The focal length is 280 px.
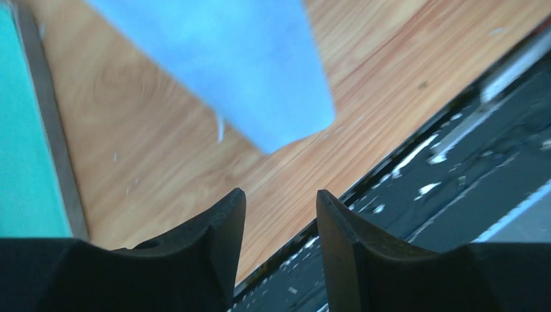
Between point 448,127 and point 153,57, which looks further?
point 448,127

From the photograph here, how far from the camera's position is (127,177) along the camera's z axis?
0.627ft

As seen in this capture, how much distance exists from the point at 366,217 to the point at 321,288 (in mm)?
79

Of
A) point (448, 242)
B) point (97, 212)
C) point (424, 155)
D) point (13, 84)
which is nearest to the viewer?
point (13, 84)

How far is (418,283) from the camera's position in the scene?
0.144ft

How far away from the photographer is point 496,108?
0.217m

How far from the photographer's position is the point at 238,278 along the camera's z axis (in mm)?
235

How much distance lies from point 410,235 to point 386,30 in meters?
0.170

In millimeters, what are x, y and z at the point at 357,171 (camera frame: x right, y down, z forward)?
(59, 10, 217)

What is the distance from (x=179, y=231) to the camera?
0.088 m

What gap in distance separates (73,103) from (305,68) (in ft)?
0.478

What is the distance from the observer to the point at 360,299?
0.063 meters

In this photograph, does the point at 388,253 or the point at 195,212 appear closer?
the point at 388,253

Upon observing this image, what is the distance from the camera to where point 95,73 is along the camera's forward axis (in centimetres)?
16.6

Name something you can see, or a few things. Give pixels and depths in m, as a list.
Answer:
- open case (26, 130): 0.169 m

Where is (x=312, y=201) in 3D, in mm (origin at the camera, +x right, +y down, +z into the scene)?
(25, 33, 220)

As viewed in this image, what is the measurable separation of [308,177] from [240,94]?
79mm

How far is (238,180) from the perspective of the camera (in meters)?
0.204
